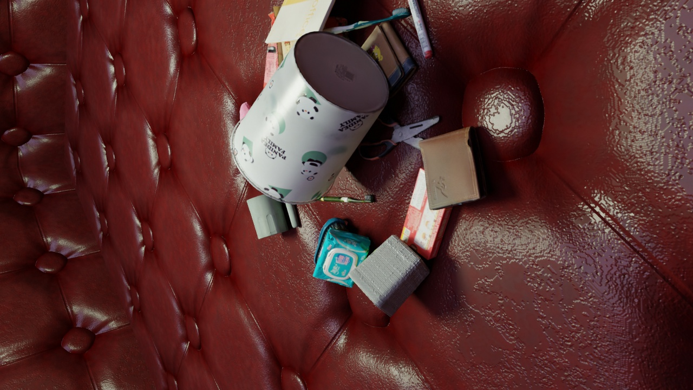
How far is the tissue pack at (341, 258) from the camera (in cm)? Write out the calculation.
Edges: (348, 231), (333, 283)
Real span across the line of sight ≈ 11.2 cm
Span in the image = √((348 − 333)² + (283 − 231)²) = 54 px
Focal length ≈ 500 px
Depth = focal length × real span / span in the image = 500 × 11.2 / 54 = 103.7 cm
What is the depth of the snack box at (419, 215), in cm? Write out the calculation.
Edges: (424, 169), (404, 241)
Real span across the line of sight ≈ 13.4 cm
Span in the image = √((424 − 404)² + (241 − 169)²) = 75 px
Depth = focal length × real span / span in the image = 500 × 13.4 / 75 = 89.3 cm
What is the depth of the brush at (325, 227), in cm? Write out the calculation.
Edges: (347, 223), (313, 261)
Real span across the line of sight ≈ 11.3 cm
Span in the image = √((347 − 313)² + (261 − 223)²) = 51 px
Depth = focal length × real span / span in the image = 500 × 11.3 / 51 = 110.8 cm
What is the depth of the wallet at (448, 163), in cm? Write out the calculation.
Edges: (447, 132), (458, 204)
Real span across the line of sight ≈ 11.8 cm
Span in the image = √((458 − 447)² + (204 − 132)²) = 73 px
Depth = focal length × real span / span in the image = 500 × 11.8 / 73 = 80.8 cm
